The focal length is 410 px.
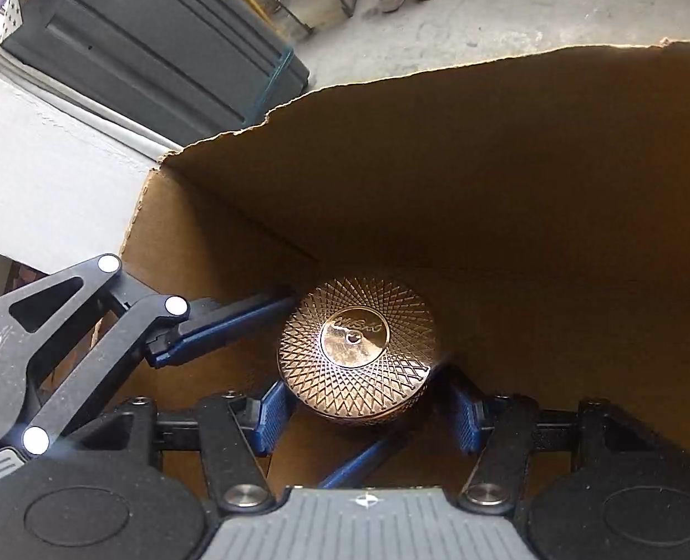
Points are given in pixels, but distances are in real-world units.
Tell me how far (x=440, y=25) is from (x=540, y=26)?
0.921 feet

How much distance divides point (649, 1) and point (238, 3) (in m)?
1.005

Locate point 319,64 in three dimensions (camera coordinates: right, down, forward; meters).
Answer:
(-0.085, -0.665, 1.161)

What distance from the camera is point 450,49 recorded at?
87.2 centimetres

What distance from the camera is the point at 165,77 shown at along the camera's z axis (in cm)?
81.6

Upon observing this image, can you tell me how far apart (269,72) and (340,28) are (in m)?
0.350

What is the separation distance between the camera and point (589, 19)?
0.663m

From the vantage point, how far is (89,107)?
698 mm

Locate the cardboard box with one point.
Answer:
(593, 176)

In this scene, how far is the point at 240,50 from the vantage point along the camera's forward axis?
941 millimetres

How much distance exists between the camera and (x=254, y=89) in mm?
1013

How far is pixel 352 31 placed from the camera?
3.725 ft

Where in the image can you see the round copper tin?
(357, 348)

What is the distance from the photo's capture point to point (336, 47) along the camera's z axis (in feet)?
3.747

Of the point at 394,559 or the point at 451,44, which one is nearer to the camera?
the point at 394,559

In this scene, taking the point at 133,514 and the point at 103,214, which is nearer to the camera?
the point at 133,514

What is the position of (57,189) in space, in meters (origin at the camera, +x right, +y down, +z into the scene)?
(-0.561, -0.173, 0.654)

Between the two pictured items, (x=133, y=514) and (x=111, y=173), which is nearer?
(x=133, y=514)

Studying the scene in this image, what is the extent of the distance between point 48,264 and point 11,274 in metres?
0.323
